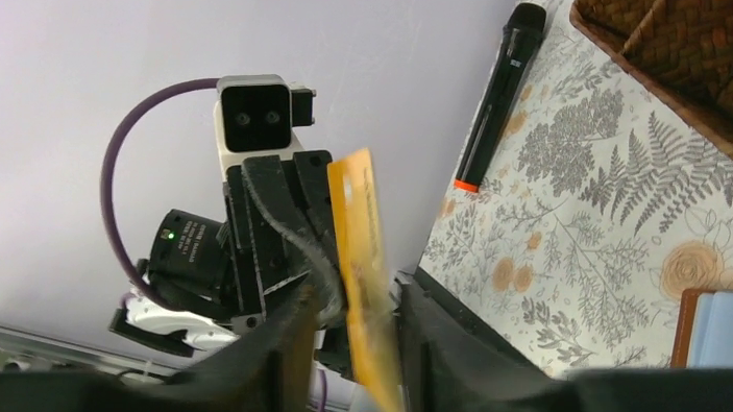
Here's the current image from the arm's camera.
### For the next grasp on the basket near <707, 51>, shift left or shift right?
right

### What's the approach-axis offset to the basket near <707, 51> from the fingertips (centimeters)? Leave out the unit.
18.7

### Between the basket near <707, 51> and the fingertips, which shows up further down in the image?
the fingertips

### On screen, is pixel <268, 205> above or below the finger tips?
above

